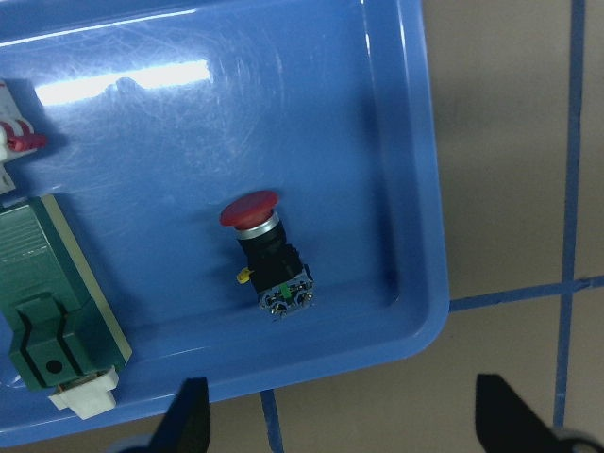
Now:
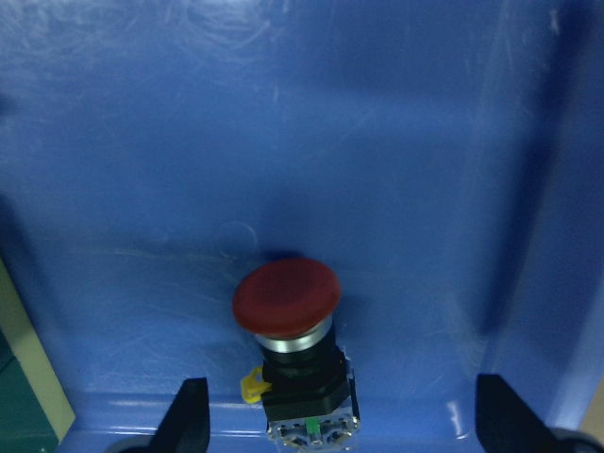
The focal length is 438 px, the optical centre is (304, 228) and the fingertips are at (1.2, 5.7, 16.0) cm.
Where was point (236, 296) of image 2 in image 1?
[220, 216]
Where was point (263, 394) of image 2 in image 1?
[250, 274]
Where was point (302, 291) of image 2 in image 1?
[257, 201]
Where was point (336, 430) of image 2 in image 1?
[301, 292]
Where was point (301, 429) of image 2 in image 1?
[279, 296]
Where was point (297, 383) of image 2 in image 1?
[268, 260]
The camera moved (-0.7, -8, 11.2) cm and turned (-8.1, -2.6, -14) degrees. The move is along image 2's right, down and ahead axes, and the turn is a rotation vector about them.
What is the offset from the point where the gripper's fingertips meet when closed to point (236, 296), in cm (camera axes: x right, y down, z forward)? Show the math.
Same point in image 1: (220, 216)
Lens distortion: small
Corrected for the turn = (220, 216) rotated by (8.1, 2.6, 14) degrees = (252, 136)
Disparity in y = 136 - 296 = -160 px
Pixels from centre = 136 - 228 = -92 px
Depth = (focal length · move down - pixels from centre · move ahead) / disparity = (438 · (-8) - (-92) · 11.2) / (-160) = (-3504 - (-1030.4)) / (-160) = -2473.6 / (-160) = 15.5 cm
Right of the camera = (x - centre x) · depth / focal length = (236 - 304) · 15.5 / 438 = -2.4 cm
Down from the camera = (y - centre y) · depth / focal length = (296 - 228) · 15.5 / 438 = 2.4 cm
From the fingertips = (right, down, depth) - fingertips = (-2.4, 2.4, 15.5) - (1.2, 5.7, 16.0) = (-3.6, -3.3, -0.5) cm
If I closed now, would that point be between the fingertips? no
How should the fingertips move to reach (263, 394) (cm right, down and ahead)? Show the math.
Same point in image 1: (250, 274)
Lens distortion: small
Corrected for the turn = (250, 274) rotated by (8.1, 2.6, 14) degrees = (268, 201)
Disparity in y = 201 - 394 = -193 px
Pixels from centre = 201 - 228 = -27 px
Depth = (focal length · move down - pixels from centre · move ahead) / disparity = (438 · (-8) - (-27) · 11.2) / (-193) = (-3504 - (-302.4)) / (-193) = -3201.6 / (-193) = 16.6 cm
Right of the camera = (x - centre x) · depth / focal length = (263 - 304) · 16.6 / 438 = -1.6 cm
Down from the camera = (y - centre y) · depth / focal length = (394 - 228) · 16.6 / 438 = 6.3 cm
From the fingertips = (right, down, depth) - fingertips = (-1.6, 6.3, 16.6) - (1.2, 5.7, 16.0) = (-2.8, 0.6, 0.6) cm
If I closed now, would that point be between the fingertips? maybe
